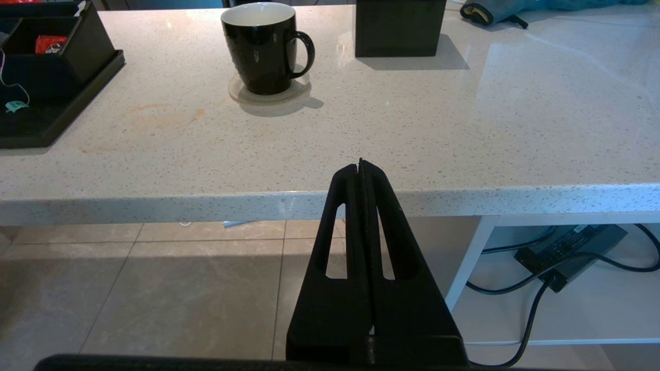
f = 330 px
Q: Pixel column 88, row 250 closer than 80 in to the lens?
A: yep
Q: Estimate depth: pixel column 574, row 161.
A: Close to 12.6 in.
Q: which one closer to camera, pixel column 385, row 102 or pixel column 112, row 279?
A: Should be pixel column 385, row 102.
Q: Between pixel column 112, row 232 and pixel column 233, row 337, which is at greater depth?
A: That's pixel column 112, row 232.
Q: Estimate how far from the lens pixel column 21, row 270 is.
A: Close to 48.1 in.
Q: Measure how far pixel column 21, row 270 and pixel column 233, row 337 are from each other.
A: It comes to 34.4 in.
